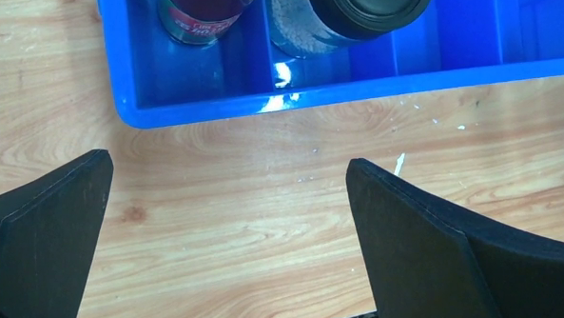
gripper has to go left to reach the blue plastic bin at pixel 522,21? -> nope
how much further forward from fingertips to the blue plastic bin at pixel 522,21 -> 20.4 cm
